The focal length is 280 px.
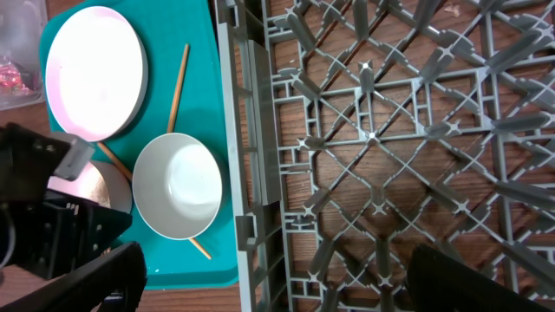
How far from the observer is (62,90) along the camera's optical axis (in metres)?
0.422

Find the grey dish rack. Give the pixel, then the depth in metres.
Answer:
(373, 138), 0.277 metres

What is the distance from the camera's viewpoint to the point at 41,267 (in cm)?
24.5

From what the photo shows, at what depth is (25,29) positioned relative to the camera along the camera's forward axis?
450 millimetres

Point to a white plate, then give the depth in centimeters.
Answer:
[95, 74], 40.8 centimeters

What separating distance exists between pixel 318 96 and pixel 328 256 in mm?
155

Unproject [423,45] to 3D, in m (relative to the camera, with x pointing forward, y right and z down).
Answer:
(0.271, 0.144, -0.106)

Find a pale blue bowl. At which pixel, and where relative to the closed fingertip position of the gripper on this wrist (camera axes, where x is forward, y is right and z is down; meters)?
(178,187), offset (0.267, -0.124, 0.008)

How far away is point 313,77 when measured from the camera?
307 millimetres

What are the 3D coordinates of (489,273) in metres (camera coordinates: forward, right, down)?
(0.247, 0.191, 0.106)

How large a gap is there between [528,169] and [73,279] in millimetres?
308

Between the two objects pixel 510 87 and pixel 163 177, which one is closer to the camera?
pixel 510 87

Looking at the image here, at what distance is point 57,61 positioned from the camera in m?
0.416

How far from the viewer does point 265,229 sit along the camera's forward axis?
27.2 cm

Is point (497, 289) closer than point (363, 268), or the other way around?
point (497, 289)

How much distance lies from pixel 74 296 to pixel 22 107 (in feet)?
1.880

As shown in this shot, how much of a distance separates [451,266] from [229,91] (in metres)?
0.197

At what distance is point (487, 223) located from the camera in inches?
10.00

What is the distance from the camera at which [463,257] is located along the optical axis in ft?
0.861

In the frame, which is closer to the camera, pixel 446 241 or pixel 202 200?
pixel 446 241
